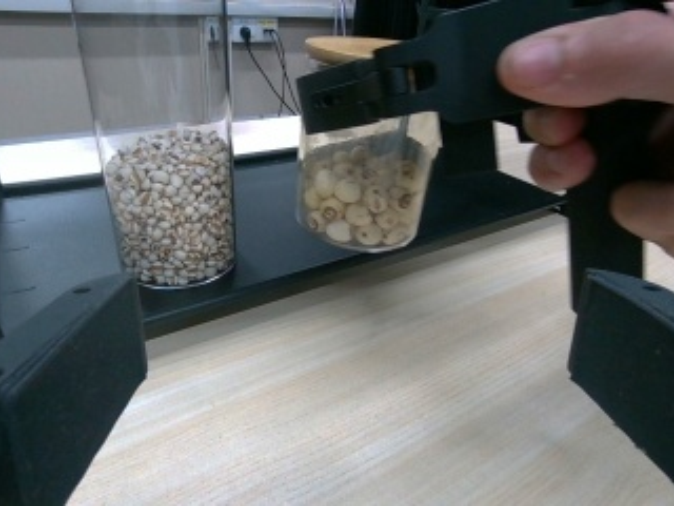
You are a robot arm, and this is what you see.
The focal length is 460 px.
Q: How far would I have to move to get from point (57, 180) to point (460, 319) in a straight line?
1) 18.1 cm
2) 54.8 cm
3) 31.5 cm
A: 3)
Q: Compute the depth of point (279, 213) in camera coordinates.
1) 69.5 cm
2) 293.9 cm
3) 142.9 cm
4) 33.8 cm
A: 4)
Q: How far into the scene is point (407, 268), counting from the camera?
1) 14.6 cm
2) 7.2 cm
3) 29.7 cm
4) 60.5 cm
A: 3)
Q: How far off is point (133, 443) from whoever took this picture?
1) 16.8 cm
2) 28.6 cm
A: 1)
